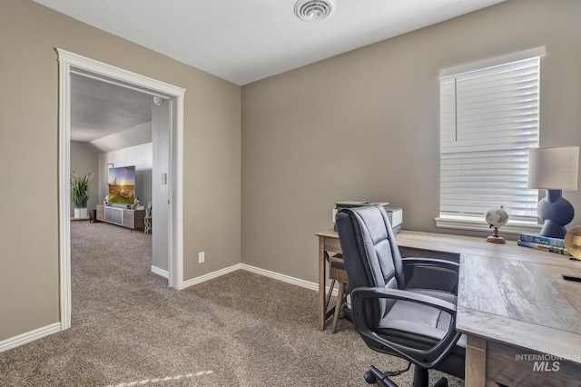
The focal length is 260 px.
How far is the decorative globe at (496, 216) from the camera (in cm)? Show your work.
Edge pixels: (484, 217), (508, 217)
Actual size ~ 16.2 cm
Apparent size = 508 - 484 = 24 px
Distance from the camera = focal length * actual size / apparent size = 260 * 16.2 / 24 = 175.5 cm
